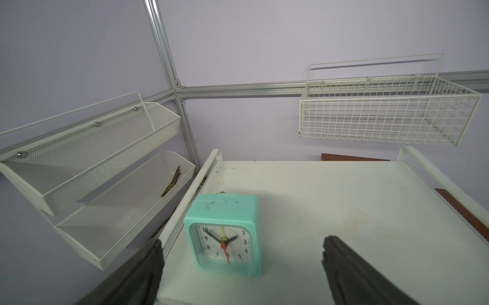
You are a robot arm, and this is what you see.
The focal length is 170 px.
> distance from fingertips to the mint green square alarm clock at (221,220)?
40 mm.
